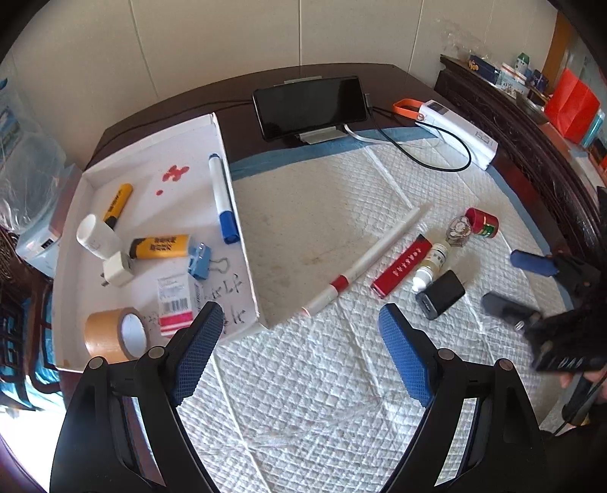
- Tell me which of the blue binder clip seen at column 199, row 259 and the tape roll seen at column 114, row 333 sits nearer to the lens.
a: the blue binder clip
b: the tape roll
- b
- Is the small box seen at column 176, row 299 more remote from the camera than the point at column 273, row 128?
a: No
b: Yes
- a
- Please tell me the depth of the black charger seen at column 442, row 294 as seen from the camera.
a: 17.4 cm
b: 11.9 cm
- a
- Find the depth of the white plug adapter seen at column 117, row 269.
a: 18.0 cm
b: 12.7 cm
c: 9.0 cm
- a
- How much greater is the camera distance to the blue-capped marker seen at column 222, row 197 than to the small dropper bottle seen at column 430, row 265?
a: 2.0 cm
b: 8.7 cm
c: 4.2 cm
d: 18.2 cm
- c
- Tell me how far it is between the red canister seen at column 481, row 222 and the small box seen at column 176, row 299.
a: 64.8 cm
b: 14.9 cm
c: 31.0 cm
- c
